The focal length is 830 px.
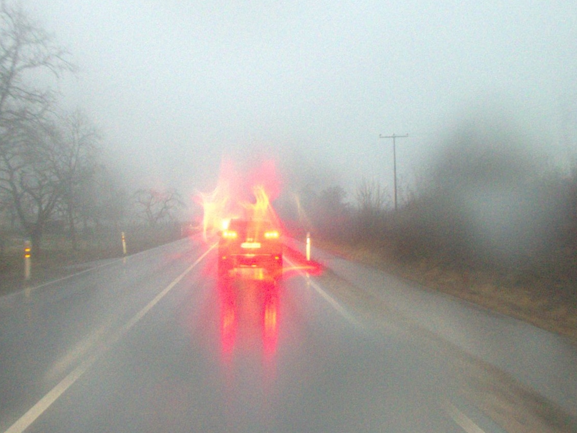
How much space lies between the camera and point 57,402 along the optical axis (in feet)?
23.1

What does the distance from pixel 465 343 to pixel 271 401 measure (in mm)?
4921

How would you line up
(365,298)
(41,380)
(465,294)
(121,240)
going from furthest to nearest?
(121,240), (465,294), (365,298), (41,380)

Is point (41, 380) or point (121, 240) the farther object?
point (121, 240)

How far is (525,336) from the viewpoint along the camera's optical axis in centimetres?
1259

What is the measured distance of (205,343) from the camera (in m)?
9.98

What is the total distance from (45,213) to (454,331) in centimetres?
4862

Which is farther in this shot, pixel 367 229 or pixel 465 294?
pixel 367 229

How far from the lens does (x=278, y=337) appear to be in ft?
70.0

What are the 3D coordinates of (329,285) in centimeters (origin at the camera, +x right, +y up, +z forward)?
(101, -162, 2040)

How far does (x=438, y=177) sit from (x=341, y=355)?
2203 cm

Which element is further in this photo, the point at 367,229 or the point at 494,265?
the point at 367,229

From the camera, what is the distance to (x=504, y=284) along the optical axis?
1987cm

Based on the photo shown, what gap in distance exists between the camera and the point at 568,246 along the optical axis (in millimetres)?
16892

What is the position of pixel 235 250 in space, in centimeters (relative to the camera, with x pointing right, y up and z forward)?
(-137, -82, 2130)

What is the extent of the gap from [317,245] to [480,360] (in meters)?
22.4

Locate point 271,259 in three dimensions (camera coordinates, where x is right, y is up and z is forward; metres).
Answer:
(-0.45, -1.06, 21.27)

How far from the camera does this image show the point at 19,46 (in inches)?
1045

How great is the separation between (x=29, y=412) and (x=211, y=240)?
1492 cm

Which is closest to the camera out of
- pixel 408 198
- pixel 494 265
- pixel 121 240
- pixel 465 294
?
pixel 465 294

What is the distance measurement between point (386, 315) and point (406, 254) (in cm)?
1800

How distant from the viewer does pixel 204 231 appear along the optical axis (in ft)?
69.9

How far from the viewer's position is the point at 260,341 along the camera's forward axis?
2110 cm
